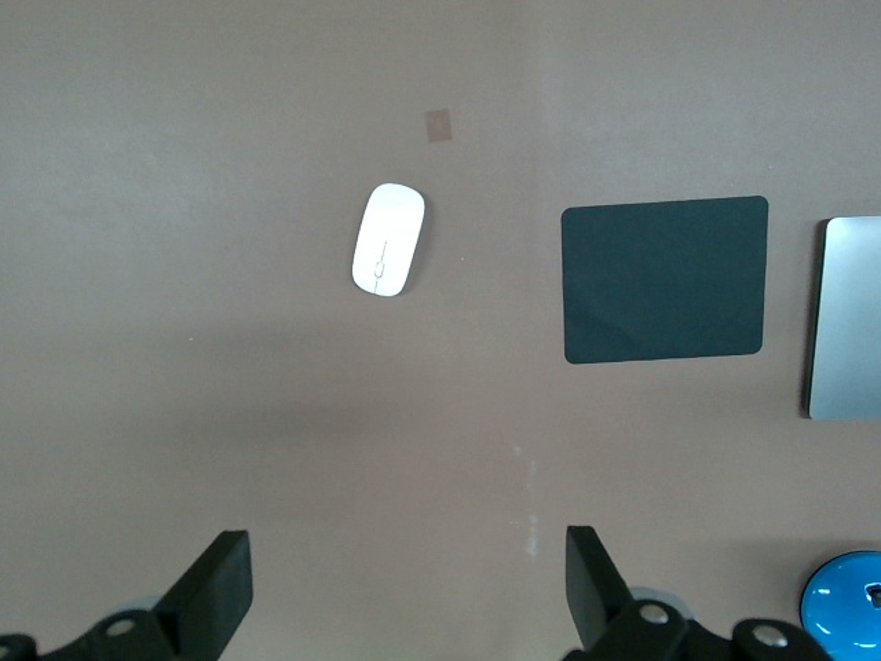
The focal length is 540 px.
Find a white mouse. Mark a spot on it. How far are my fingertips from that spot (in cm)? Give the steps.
Where the fingertips would meet: at (411, 538), depth ≈ 16.4 cm
White mouse: at (395, 207), depth ≈ 53.4 cm
Ahead = object depth - fingertip depth = 53.4 - 16.4 = 37.0 cm
Right of the fingertips ≈ -3.9 cm
Down from the fingertips ≈ -19.1 cm
Distance = √(ahead² + right² + down²) = √(37.0² + (-3.9)² + (-19.1)²) = 41.8 cm
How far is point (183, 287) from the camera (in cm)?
56.8
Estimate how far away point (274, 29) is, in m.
0.516
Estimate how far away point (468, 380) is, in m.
0.577
